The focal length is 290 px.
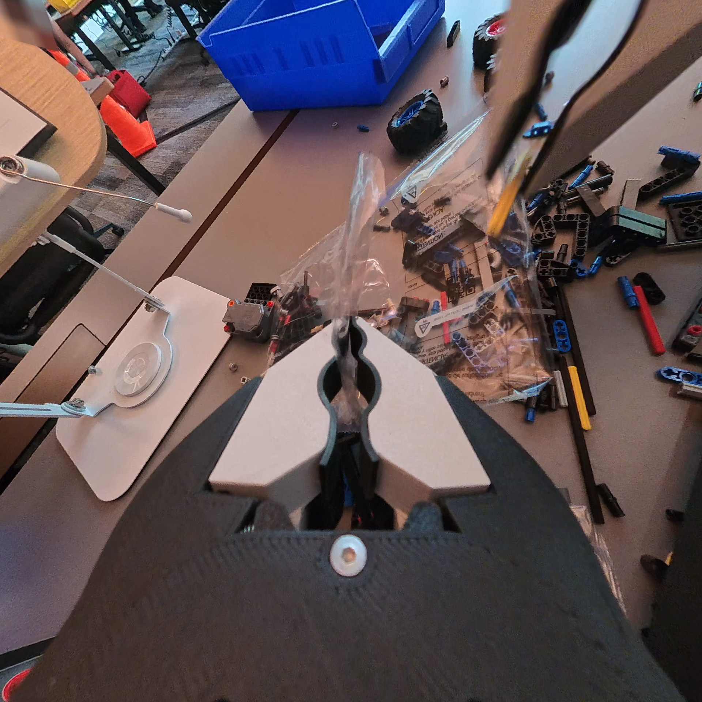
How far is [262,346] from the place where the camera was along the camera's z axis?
0.945 feet

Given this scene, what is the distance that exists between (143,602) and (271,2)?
741 millimetres

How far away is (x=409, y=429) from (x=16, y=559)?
17.44 inches

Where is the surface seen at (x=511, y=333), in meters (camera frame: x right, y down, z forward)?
(0.112, -0.012, 0.205)

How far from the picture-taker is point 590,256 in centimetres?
21.5

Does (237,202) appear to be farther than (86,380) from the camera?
Yes

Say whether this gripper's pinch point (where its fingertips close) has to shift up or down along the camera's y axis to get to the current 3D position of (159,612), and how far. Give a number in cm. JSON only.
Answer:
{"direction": "down", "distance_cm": 5.4}

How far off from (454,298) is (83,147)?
0.866 feet

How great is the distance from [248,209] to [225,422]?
1.262ft

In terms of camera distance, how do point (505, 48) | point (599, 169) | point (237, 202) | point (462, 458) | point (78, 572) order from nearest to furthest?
point (462, 458) < point (505, 48) < point (599, 169) < point (78, 572) < point (237, 202)

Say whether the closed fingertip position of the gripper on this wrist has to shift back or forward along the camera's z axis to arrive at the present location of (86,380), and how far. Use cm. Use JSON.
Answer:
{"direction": "forward", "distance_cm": 20.3}

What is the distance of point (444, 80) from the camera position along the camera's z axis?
0.343 meters

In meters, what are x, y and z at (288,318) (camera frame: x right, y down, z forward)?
(-0.058, -0.030, 0.274)

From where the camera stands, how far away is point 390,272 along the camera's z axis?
8.44 inches

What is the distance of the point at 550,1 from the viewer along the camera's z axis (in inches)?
3.14

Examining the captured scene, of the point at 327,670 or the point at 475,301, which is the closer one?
the point at 327,670

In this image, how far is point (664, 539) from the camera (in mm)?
148

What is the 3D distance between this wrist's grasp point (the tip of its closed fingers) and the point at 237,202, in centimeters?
35.2

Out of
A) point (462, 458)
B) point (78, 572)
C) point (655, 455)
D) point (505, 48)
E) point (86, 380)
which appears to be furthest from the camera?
point (86, 380)

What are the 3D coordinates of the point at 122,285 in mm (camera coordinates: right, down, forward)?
(-328, -94, 423)

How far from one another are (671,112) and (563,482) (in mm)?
307

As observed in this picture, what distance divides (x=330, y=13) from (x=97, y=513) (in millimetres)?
548

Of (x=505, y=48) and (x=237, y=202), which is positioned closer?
(x=505, y=48)

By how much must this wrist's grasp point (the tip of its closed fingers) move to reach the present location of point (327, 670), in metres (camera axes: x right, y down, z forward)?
(-0.003, 0.057, -0.113)

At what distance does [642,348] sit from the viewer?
7.18 inches

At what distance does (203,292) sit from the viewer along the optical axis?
0.347 meters

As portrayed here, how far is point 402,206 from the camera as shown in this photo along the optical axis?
0.827ft
